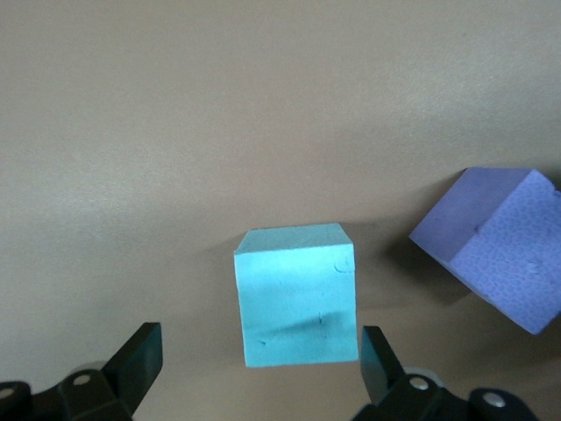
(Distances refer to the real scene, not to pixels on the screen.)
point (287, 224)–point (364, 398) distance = 13.6cm
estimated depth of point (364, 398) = 23.7cm
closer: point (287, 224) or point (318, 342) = Point (318, 342)
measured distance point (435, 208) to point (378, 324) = 8.5cm
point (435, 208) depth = 21.0cm
